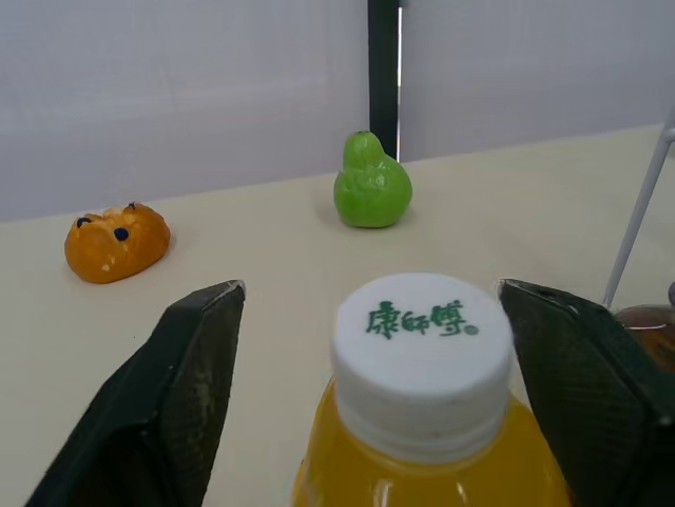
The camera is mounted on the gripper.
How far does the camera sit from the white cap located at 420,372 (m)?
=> About 0.066 m
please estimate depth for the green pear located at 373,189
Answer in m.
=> About 0.369 m
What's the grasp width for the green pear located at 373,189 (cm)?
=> About 6.9 cm
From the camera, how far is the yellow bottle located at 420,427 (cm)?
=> About 6.6 cm
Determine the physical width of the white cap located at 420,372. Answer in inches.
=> About 1.2 in
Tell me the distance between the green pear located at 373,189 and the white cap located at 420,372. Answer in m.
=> About 0.313 m
